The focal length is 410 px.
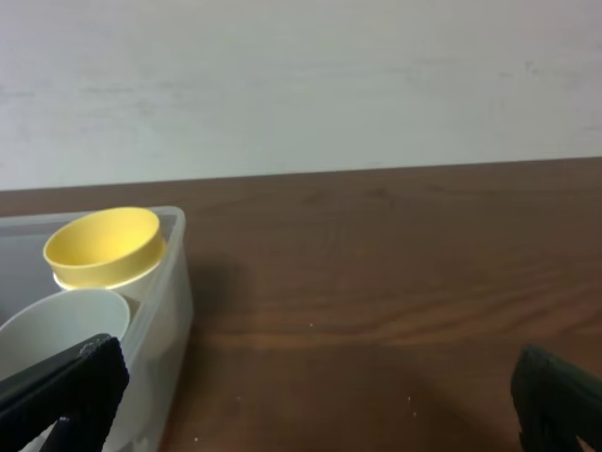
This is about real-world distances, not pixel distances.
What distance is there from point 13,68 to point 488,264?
0.628 m

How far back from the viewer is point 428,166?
0.607 metres

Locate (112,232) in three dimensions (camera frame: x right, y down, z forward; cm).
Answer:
(-14.3, 0.5, 31.2)

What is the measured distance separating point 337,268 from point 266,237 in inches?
3.92

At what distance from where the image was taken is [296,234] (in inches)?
18.52

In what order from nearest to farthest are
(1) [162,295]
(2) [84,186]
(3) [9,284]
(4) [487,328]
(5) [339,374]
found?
(1) [162,295], (5) [339,374], (4) [487,328], (3) [9,284], (2) [84,186]

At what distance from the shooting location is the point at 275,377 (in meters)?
0.300

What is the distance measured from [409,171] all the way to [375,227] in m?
0.171

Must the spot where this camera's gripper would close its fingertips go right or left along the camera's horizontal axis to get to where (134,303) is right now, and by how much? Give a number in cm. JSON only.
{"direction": "left", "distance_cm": 10.9}

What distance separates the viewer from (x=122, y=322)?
0.243m

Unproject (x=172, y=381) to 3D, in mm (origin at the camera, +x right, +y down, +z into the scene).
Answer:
(-93, 112, 296)

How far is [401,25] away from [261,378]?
1.479ft

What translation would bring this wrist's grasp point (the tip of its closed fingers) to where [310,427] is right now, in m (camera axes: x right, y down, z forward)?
(0.004, 0.096, 0.168)

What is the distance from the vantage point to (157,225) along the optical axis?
0.295 metres

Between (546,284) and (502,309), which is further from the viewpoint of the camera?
(546,284)

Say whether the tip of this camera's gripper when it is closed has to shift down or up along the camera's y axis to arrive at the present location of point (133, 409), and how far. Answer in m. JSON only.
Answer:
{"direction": "down", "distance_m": 0.069}

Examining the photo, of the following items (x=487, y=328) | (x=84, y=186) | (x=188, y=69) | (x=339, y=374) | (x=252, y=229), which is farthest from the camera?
(x=84, y=186)

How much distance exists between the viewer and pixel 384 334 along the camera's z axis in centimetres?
32.8

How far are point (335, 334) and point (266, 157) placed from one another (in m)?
0.339

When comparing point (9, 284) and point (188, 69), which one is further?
point (188, 69)

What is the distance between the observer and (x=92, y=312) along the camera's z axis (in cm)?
25.8

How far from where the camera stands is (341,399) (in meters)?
0.279

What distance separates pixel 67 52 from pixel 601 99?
2.384ft

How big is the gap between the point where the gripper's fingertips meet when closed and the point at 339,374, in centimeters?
21.7

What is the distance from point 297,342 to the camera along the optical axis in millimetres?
328

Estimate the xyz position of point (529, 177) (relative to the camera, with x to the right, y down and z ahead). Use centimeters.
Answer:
(31.8, -6.7, 55.4)

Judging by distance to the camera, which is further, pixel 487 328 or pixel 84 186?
pixel 84 186
